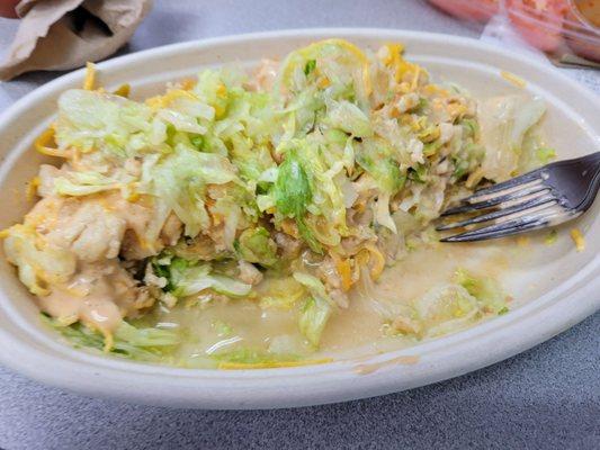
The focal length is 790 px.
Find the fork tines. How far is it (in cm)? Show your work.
Location: (508, 208)
Endpoints: (436, 228), (555, 195)
Size in the image = sqrt((555 - 436)^2 + (228 - 195)^2) = 123 px
True size ≈ 4.3 cm
Depth = focal length * true size / size in the image = 790 * 4.3 / 123 = 27.6 cm
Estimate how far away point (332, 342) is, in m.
0.262
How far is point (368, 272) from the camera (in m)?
0.274
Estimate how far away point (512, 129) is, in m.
0.291
